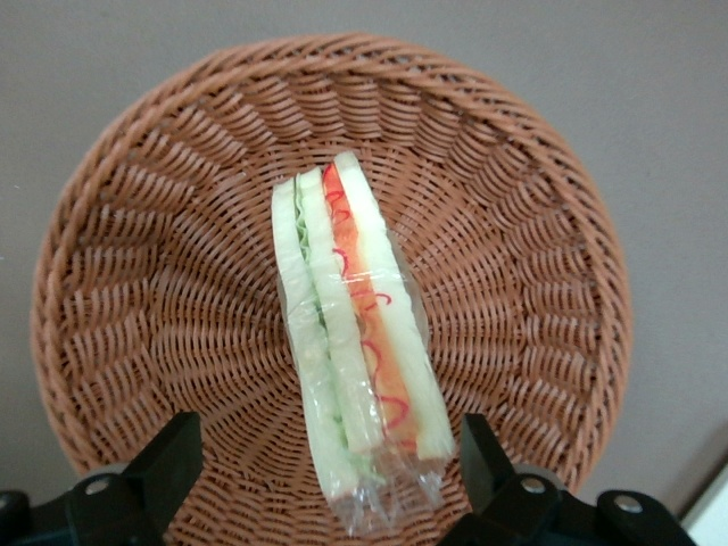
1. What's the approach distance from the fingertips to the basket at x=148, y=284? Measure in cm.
Close to 9.6 cm.
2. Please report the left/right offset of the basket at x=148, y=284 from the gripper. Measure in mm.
It's 113 mm left.
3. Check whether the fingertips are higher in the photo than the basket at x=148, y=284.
No.
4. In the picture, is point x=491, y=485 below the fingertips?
Yes.
